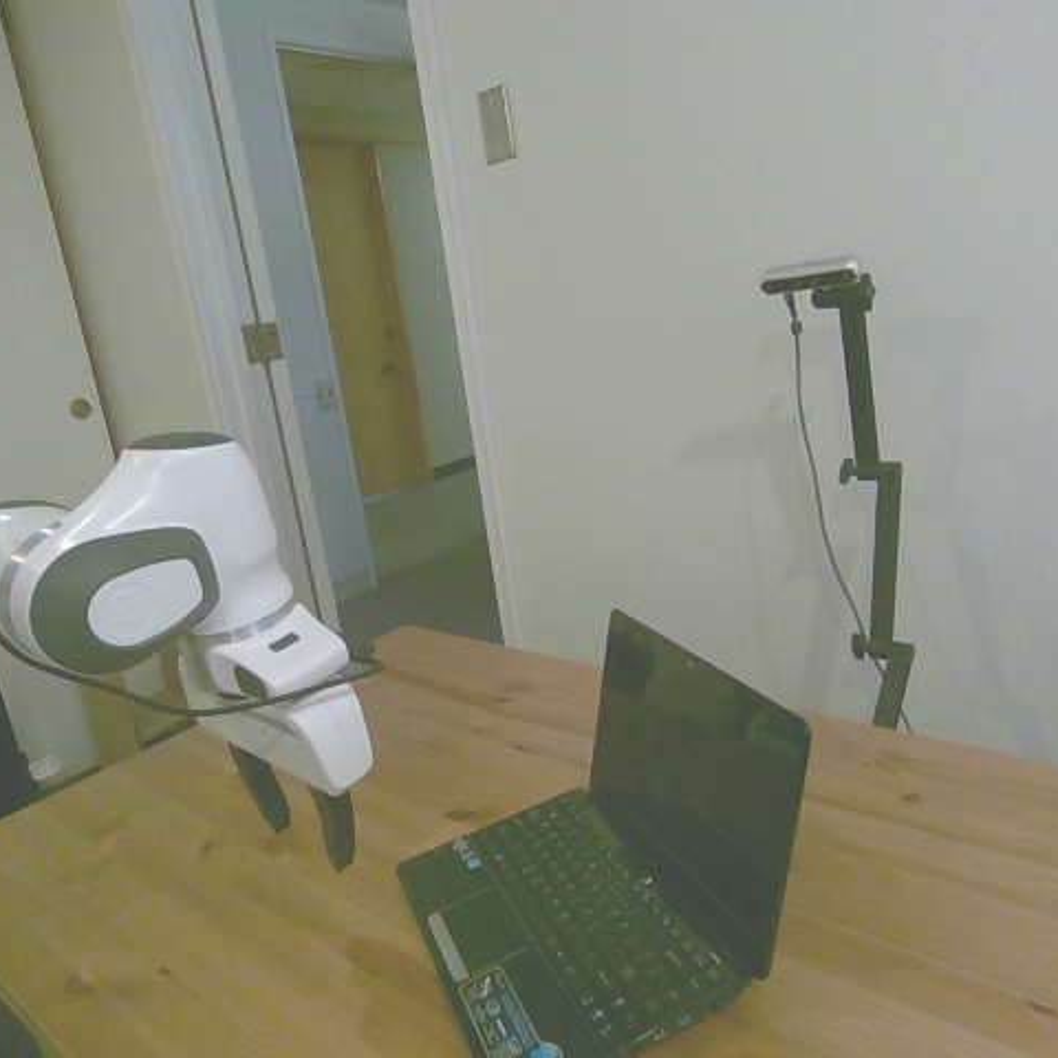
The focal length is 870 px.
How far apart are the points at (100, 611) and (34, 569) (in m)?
0.047
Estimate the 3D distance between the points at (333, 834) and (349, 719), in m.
0.116
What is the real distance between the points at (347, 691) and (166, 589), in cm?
14.2
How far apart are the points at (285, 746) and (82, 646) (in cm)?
16.9
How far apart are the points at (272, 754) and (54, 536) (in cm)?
22.5
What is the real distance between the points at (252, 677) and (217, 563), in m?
0.081
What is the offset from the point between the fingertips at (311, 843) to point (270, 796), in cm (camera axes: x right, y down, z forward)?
-3.8, -3.4, 1.3
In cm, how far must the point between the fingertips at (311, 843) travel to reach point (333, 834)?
6.4
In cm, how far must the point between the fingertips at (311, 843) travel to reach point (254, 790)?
6.4
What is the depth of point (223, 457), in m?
0.581
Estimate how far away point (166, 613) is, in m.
0.539
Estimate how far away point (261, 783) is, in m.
0.718
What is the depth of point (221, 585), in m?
0.575
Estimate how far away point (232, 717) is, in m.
0.672
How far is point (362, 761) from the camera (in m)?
0.615
